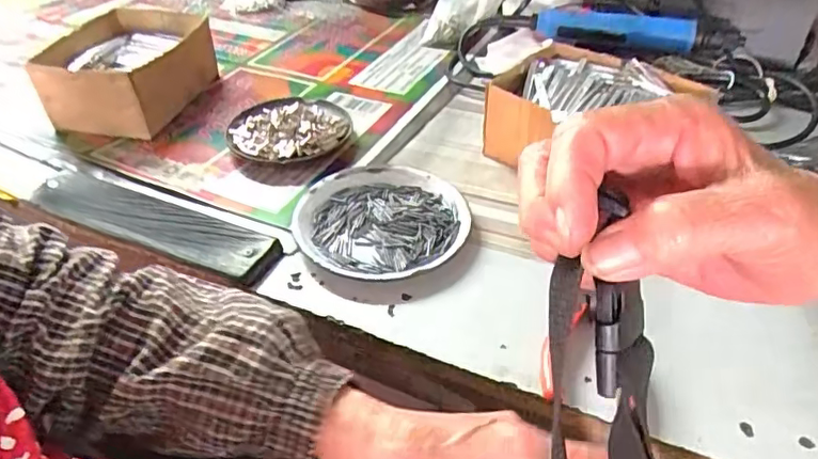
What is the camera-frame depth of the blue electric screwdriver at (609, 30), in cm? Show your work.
Edge pixels: (502, 22), (744, 38)
Actual size across the view ≈ 26.4 cm
Size in the image = √((744 - 502)² + (38 - 22)²) = 243 px
Focal length ≈ 600 px
Distance = focal length × actual size / size in the image = 600 × 26.4 / 243 = 65.2 cm
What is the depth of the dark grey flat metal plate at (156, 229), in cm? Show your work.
Edge pixels: (44, 183), (272, 266)
Actual size across the view ≈ 19.3 cm
Size in the image = √((272 - 44)² + (266 - 183)²) = 243 px
Distance = focal length × actual size / size in the image = 600 × 19.3 / 243 = 47.7 cm
